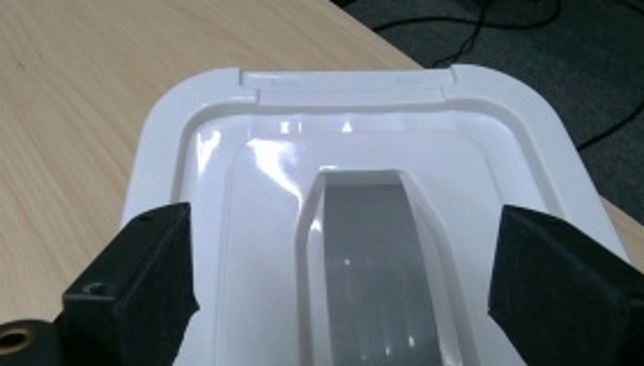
point (x=171, y=19)–the lid at (x=267, y=171) distance = 31.4 cm
point (x=171, y=19) observed depth = 44.5 cm
range to the lid at (x=267, y=171) = 18.9 cm
point (x=378, y=79) distance from viewpoint = 21.9 cm
point (x=143, y=258) camera depth = 7.5 cm
camera depth of point (x=10, y=10) = 44.0 cm
point (x=198, y=65) camera distance = 41.1 cm
point (x=640, y=63) vs point (x=14, y=217) farther = Point (x=640, y=63)
